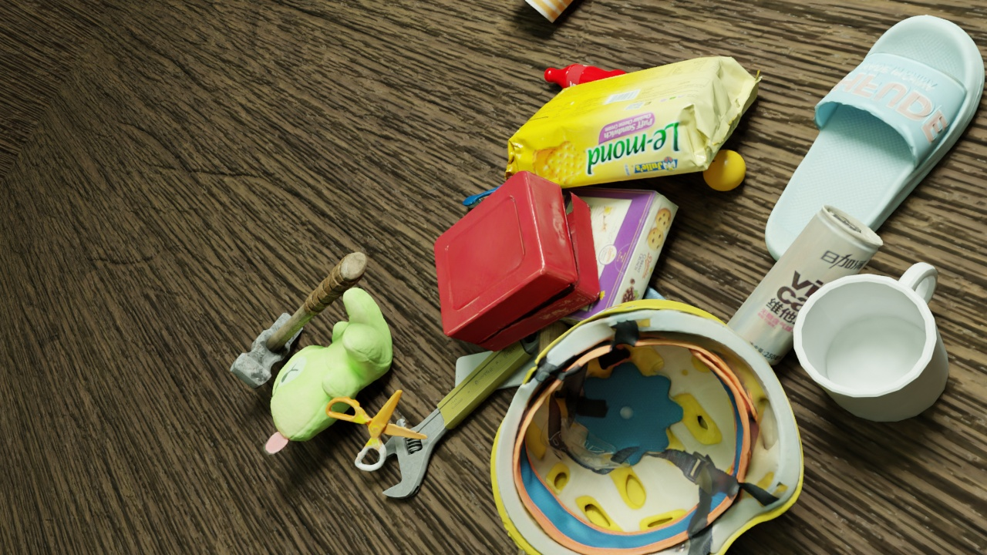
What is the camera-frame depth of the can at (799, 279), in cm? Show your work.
Edge pixels: (856, 220), (751, 344)
Actual size across the view ≈ 13.4 cm
Apparent size = √((856 - 751)² + (344 - 220)²) = 162 px
Focal length ≈ 710 px
Distance from the camera = focal length · actual size / apparent size = 710 · 13.4 / 162 = 58.7 cm
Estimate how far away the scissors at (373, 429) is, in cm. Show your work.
Edge pixels: (335, 397), (375, 470)
Actual size across the view ≈ 9.5 cm
Apparent size = √((375 - 335)² + (470 - 397)²) = 83 px
Distance from the camera = focal length · actual size / apparent size = 710 · 9.5 / 83 = 81.3 cm
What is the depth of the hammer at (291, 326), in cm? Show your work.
Edge pixels: (364, 253), (241, 381)
Actual size across the view ≈ 22.0 cm
Apparent size = √((364 - 241)² + (381 - 253)²) = 178 px
Distance from the camera = focal length · actual size / apparent size = 710 · 22.0 / 178 = 87.8 cm
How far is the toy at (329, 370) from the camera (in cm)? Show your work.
Edge pixels: (381, 313), (266, 450)
Actual size across the view ≈ 22.4 cm
Apparent size = √((381 - 266)² + (450 - 313)²) = 179 px
Distance from the camera = focal length · actual size / apparent size = 710 · 22.4 / 179 = 88.8 cm
